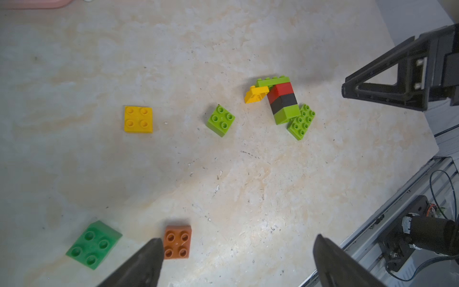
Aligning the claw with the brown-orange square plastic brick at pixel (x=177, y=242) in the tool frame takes 0.07 m to the left and 0.09 m down.
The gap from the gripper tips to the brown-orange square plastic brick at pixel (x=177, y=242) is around 0.13 m.
